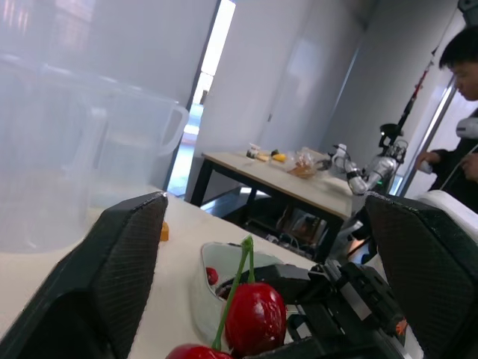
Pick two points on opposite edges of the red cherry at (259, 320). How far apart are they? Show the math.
True span: about 2.4 cm
Endpoints: (226, 320), (285, 320)
Span in pixels = 285 - 226 = 59 px
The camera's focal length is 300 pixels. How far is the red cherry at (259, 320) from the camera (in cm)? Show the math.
Distance = focal length * true span / span in pixels = 300 * 2.4 / 59 = 12.2 cm
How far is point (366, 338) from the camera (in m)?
0.14
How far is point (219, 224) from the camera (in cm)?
75.8
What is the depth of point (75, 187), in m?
0.43
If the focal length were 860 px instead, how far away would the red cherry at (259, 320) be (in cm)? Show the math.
Distance = focal length * true span / span in pixels = 860 * 2.4 / 59 = 35.0 cm
